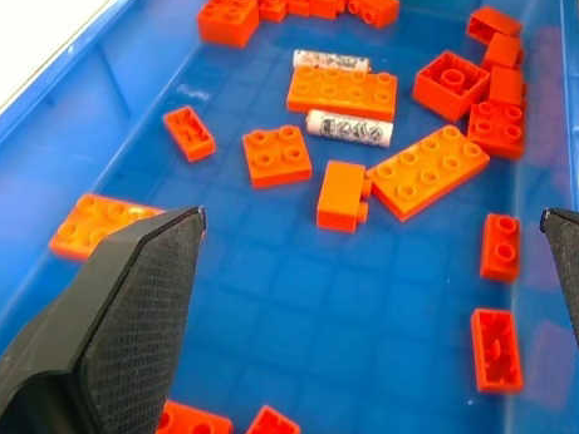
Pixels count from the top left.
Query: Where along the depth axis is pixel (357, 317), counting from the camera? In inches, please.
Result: 8.4 inches
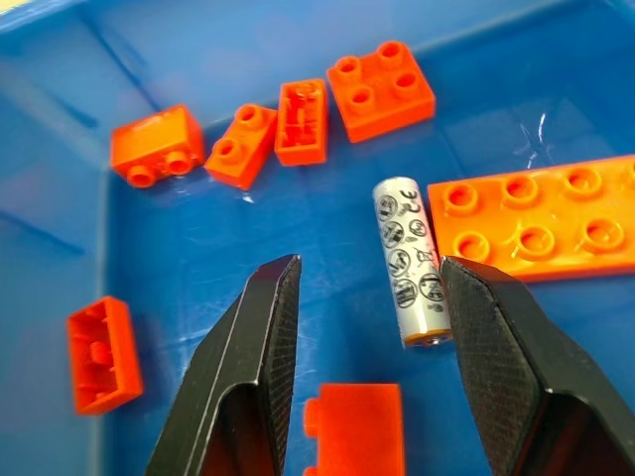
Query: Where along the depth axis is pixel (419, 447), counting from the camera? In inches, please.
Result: 3.9 inches
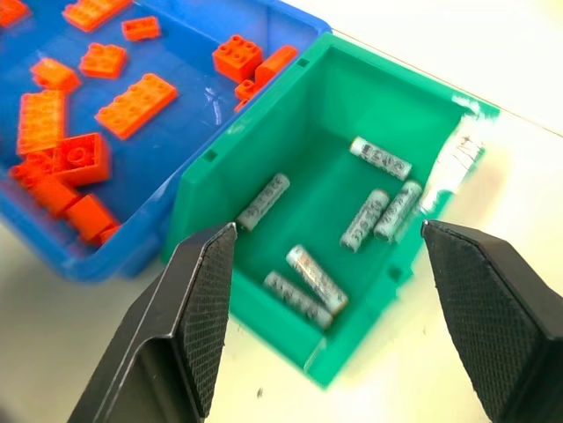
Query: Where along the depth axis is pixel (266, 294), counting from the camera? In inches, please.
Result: 7.1 inches
